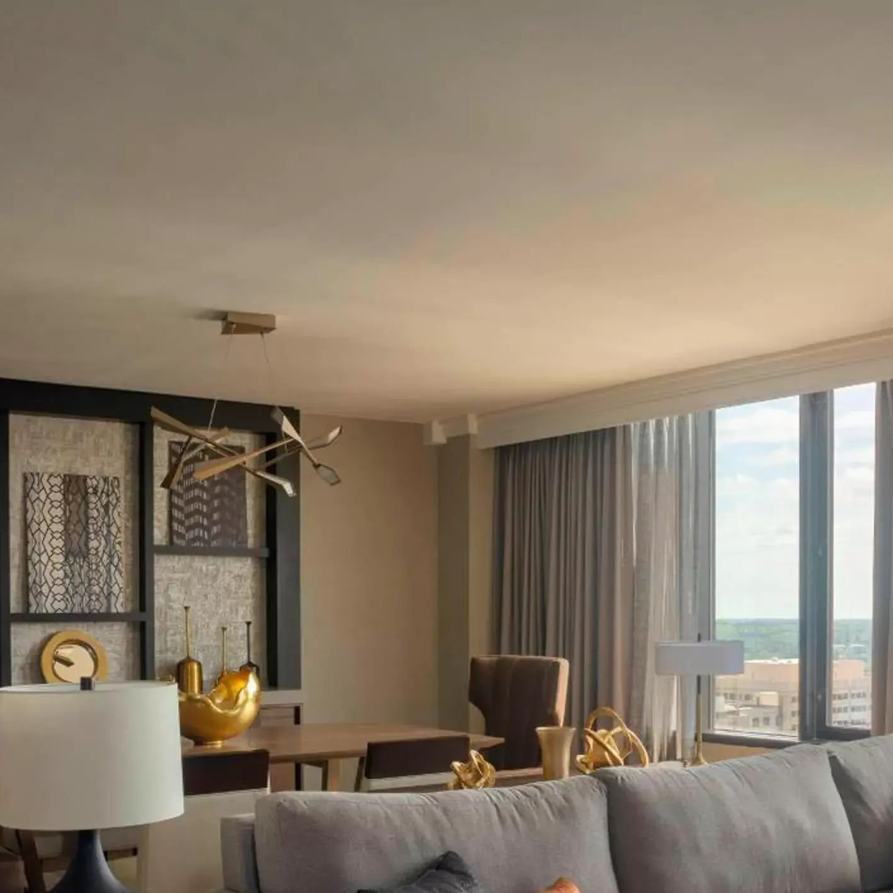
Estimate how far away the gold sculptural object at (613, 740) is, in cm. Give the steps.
Opposite edges: (576, 758), (651, 758)
Physical size ≈ 25.7 cm
Size in pixels = 651 - 576 = 75 px
Focal length ≈ 1300 px
Distance = focal length · physical size / size in pixels = 1300 · 25.7 / 75 = 445.5 cm
